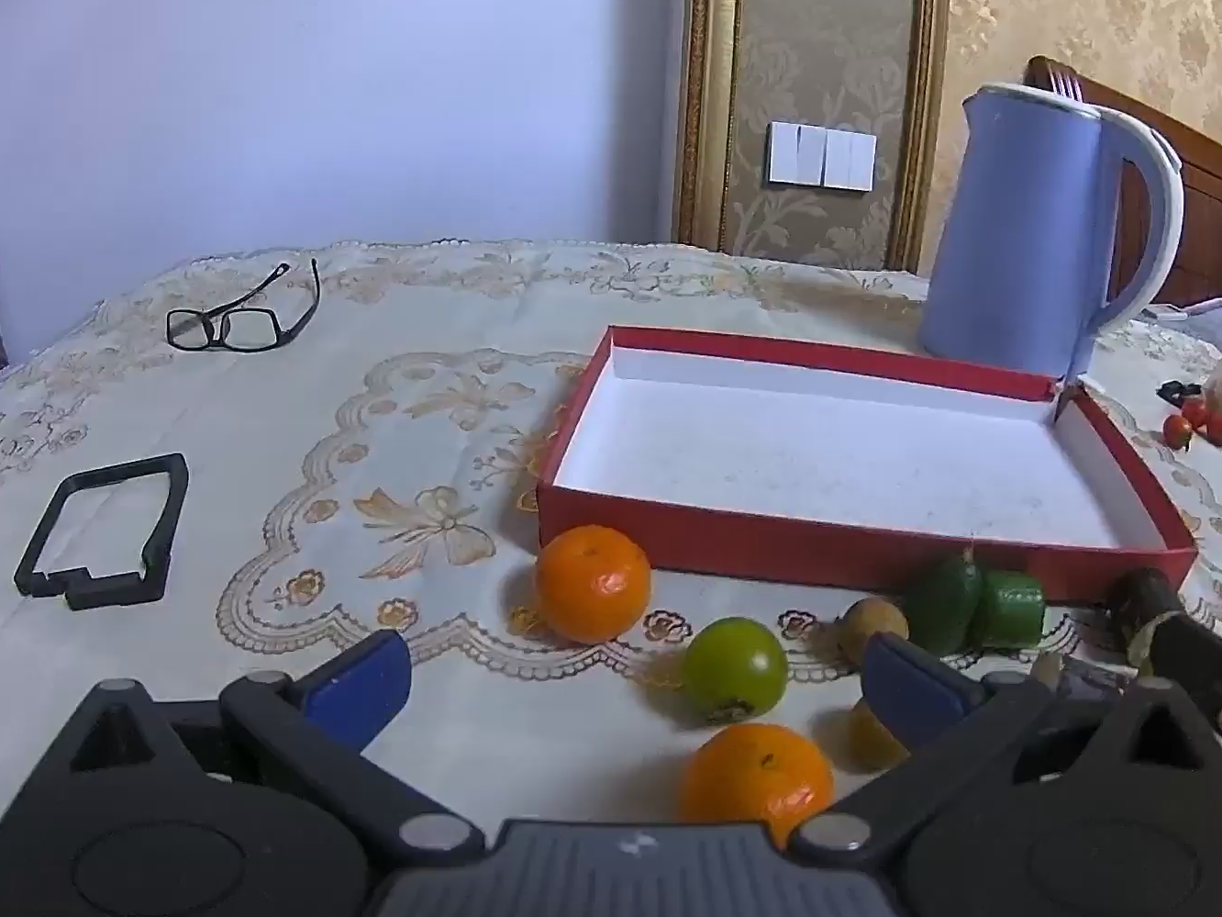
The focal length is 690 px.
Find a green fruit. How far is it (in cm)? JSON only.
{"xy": [735, 665], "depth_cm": 20.8}
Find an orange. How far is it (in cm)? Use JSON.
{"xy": [592, 575], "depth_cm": 23.6}
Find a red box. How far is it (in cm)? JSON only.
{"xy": [765, 458], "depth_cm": 35.7}
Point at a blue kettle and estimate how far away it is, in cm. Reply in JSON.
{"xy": [1020, 276], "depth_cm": 43.3}
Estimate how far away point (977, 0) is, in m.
0.835
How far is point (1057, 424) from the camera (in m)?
0.405
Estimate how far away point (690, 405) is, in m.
0.407
